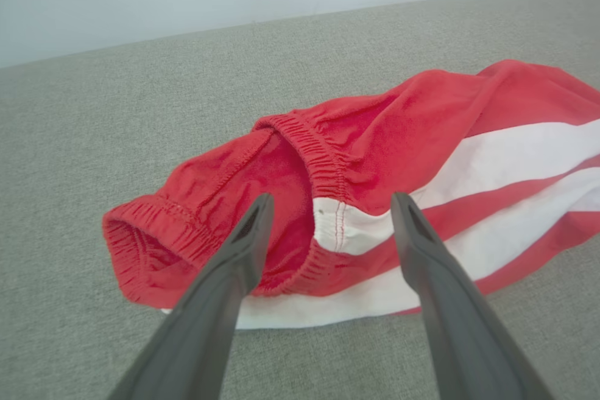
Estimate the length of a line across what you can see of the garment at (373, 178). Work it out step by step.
Physical span: about 13.0 cm
Endpoints: (350, 97), (411, 309)
Span in pixels = sqrt((411 - 350)^2 + (309 - 97)^2) = 221 px
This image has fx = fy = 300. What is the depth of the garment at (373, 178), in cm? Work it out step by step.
Depth = focal length * physical span / span in pixels = 300 * 13.0 / 221 = 17.6 cm
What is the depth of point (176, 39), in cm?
30.9
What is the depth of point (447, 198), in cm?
17.7
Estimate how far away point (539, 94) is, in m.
0.21
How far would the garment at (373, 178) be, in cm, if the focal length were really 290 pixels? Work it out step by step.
Depth = focal length * physical span / span in pixels = 290 * 13.0 / 221 = 17.1 cm
